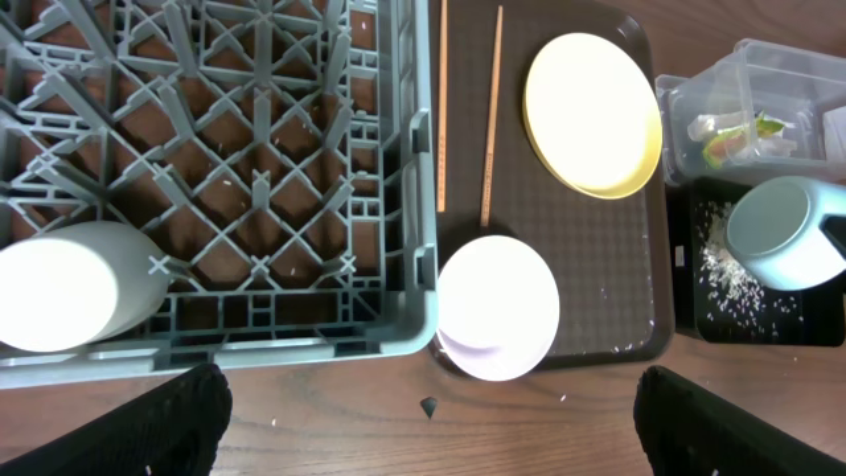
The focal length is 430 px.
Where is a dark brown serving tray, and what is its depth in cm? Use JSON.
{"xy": [600, 242], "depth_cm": 46.4}
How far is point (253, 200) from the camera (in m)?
0.30
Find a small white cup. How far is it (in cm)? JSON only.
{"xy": [81, 290], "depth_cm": 21.4}
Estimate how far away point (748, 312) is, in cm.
53.3
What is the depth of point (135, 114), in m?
0.32
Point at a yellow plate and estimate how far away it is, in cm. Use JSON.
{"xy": [591, 114], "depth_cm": 47.8}
